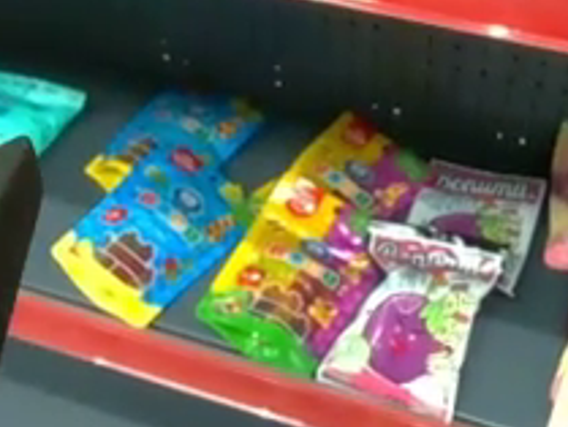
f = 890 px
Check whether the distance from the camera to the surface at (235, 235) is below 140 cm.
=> yes
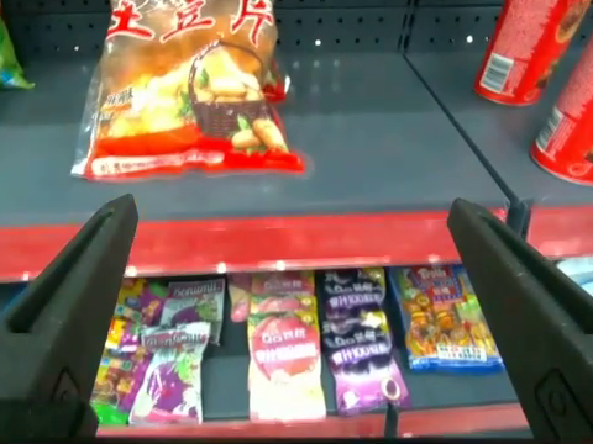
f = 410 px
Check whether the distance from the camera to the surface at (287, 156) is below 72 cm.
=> yes
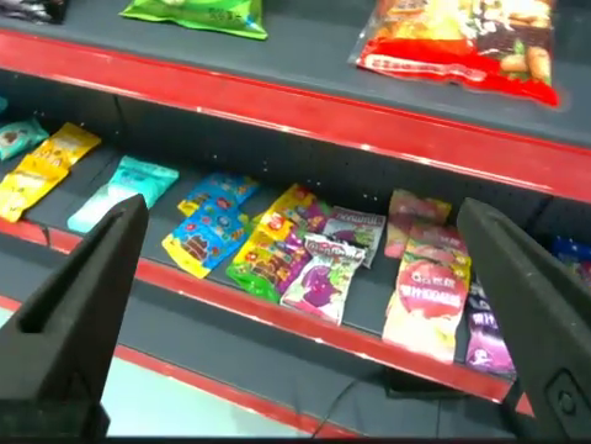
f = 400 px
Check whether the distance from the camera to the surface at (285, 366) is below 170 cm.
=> yes
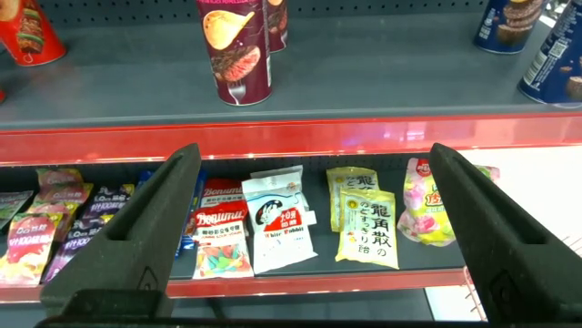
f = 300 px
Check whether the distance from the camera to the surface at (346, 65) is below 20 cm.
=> no
